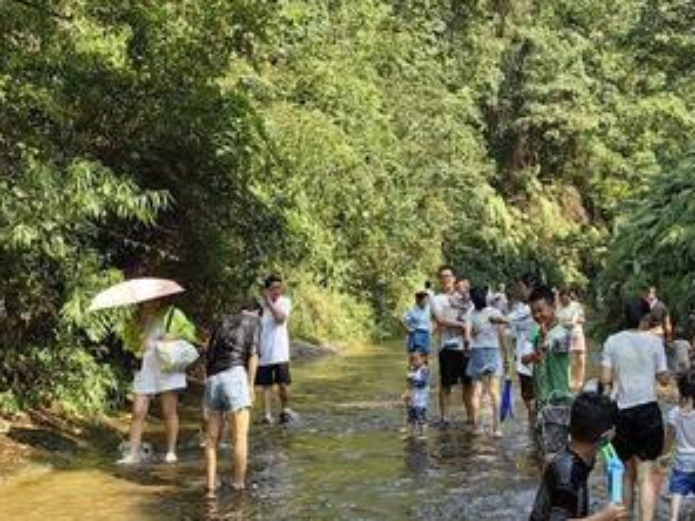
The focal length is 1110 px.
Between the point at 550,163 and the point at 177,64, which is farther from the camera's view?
the point at 550,163

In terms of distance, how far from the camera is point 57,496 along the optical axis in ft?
32.6

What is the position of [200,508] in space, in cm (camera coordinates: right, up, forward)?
(-121, -206, 962)

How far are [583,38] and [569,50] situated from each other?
186cm

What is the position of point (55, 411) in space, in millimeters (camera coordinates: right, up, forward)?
(-3210, -1652, 12748)

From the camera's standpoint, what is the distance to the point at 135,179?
45.1ft

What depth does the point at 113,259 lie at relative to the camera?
47.5ft

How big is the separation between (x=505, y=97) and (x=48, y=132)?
32918 mm

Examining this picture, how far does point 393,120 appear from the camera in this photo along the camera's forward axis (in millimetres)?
32984

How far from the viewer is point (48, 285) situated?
480 inches

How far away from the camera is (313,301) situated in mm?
27144

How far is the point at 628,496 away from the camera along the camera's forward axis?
9.41 m

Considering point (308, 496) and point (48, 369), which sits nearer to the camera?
point (308, 496)

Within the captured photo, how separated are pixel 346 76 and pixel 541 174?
22.7 m

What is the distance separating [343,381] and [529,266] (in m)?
22.1

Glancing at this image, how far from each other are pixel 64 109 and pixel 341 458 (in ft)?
16.4

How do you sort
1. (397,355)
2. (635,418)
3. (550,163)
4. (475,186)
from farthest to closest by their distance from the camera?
(550,163), (475,186), (397,355), (635,418)

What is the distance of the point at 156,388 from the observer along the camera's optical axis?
11148mm

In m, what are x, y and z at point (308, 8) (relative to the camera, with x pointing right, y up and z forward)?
(-0.75, 4.91, 21.30)

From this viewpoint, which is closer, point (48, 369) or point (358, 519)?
point (358, 519)

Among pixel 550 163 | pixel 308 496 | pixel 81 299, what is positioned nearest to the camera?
pixel 308 496

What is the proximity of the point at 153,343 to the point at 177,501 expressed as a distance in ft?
6.20

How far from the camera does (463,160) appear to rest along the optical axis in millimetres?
36589
